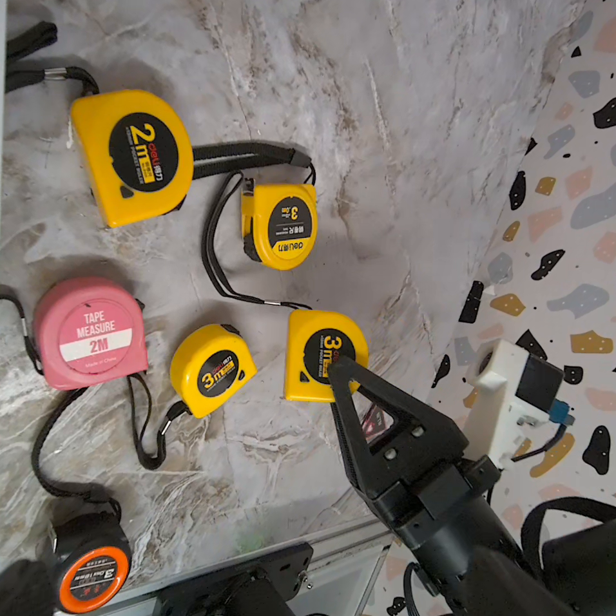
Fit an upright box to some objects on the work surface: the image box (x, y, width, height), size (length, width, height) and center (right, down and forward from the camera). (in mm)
yellow tape measure: [71, 90, 123, 137], [54, 52, 32], [-92, -75, 223] mm
yellow tape measure: [242, 180, 76, 91], [50, 49, 28], [-24, -54, 304] mm
yellow tape measure: [170, 325, 87, 93], [55, 52, 28], [-72, 37, 301] mm

